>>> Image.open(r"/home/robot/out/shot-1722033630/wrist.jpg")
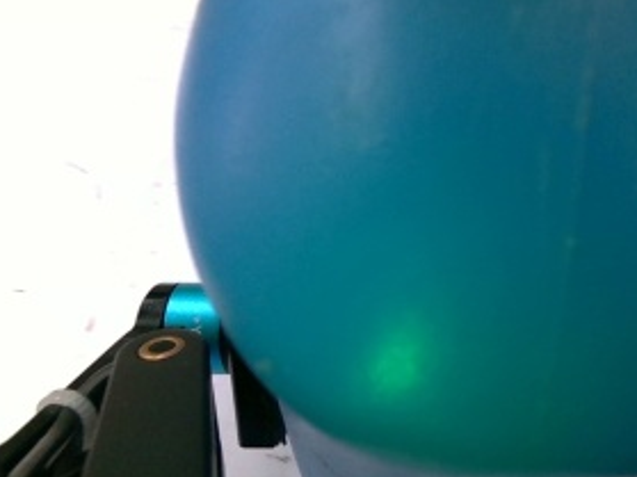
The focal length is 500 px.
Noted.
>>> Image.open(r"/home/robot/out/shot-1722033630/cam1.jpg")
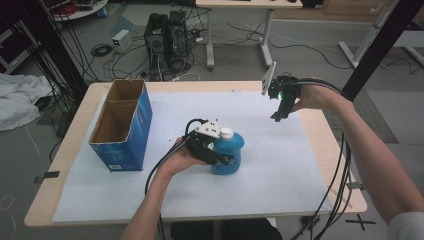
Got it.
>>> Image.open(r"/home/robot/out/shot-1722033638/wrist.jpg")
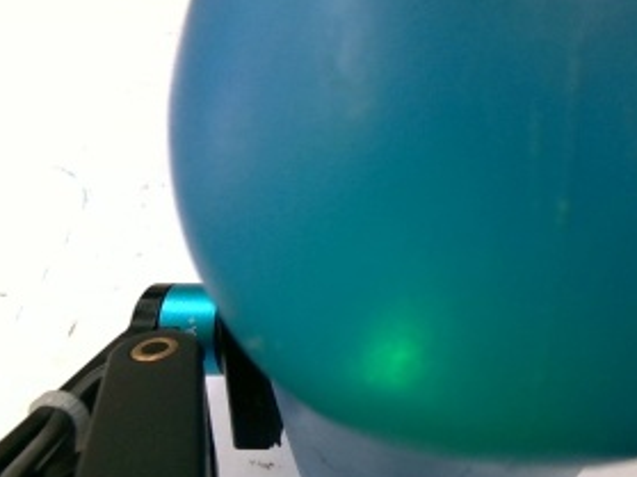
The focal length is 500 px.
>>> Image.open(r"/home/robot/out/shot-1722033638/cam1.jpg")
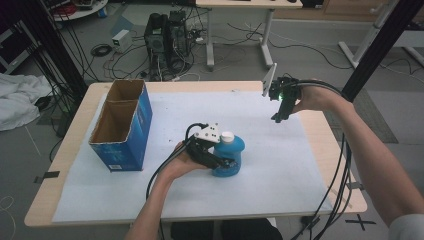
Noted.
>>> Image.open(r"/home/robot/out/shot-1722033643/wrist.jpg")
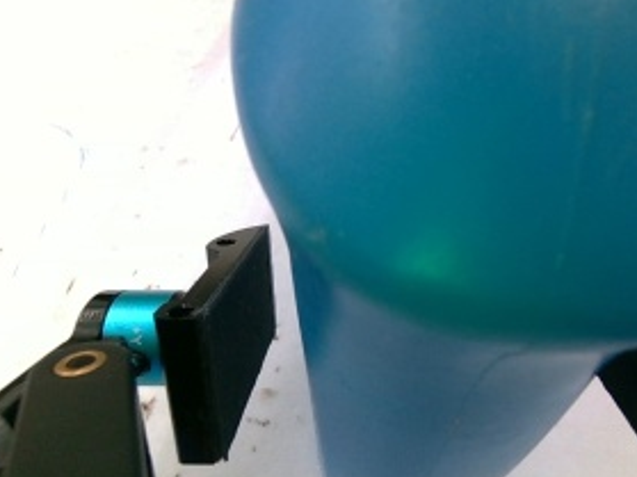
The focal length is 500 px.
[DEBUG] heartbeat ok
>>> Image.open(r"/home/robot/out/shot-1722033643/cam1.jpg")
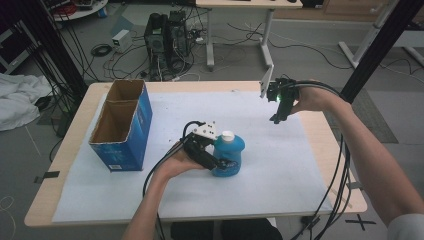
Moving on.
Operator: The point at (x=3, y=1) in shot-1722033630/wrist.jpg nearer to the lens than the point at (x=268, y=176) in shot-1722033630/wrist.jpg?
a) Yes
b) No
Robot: b
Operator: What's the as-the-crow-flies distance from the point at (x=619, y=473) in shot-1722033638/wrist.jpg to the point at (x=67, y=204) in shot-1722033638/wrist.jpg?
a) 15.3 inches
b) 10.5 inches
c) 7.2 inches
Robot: b
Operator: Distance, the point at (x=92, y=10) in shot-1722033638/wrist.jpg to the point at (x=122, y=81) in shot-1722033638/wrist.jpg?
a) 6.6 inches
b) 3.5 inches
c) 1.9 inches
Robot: b
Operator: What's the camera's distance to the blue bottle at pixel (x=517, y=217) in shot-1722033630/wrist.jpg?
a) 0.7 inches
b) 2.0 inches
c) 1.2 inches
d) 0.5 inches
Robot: b
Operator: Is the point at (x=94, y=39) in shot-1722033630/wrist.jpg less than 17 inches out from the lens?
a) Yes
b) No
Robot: a
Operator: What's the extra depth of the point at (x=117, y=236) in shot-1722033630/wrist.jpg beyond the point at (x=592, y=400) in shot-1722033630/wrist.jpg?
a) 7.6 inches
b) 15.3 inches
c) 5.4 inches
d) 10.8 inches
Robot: a
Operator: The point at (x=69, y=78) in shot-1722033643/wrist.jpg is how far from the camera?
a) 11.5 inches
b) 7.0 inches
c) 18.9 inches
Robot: a
